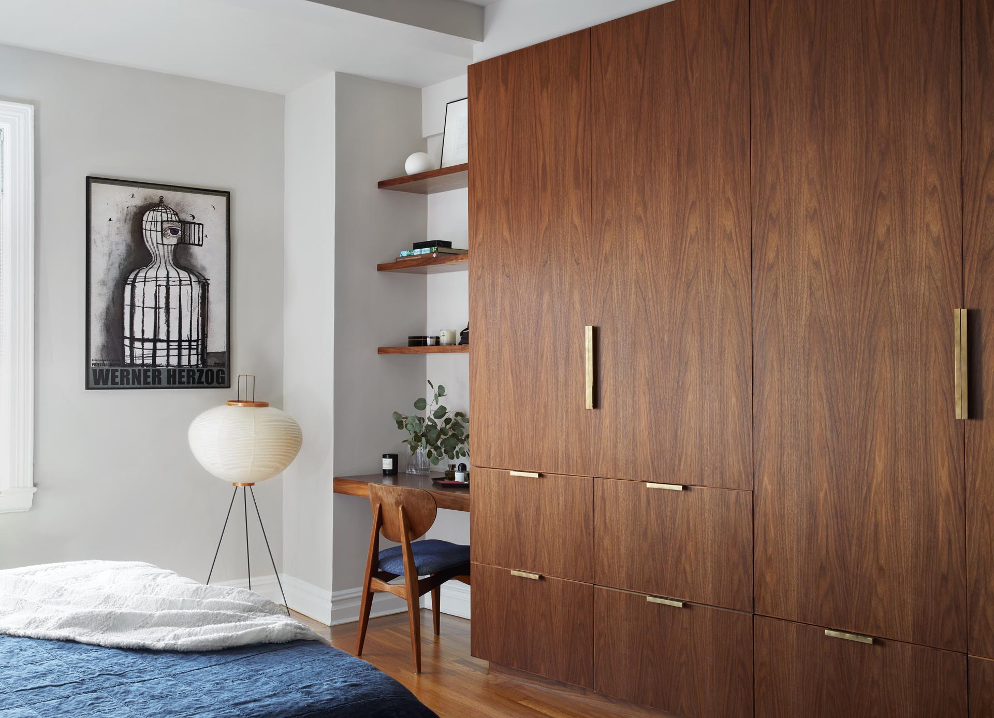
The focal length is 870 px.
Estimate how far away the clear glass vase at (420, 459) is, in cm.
430.5
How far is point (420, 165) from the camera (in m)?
4.32
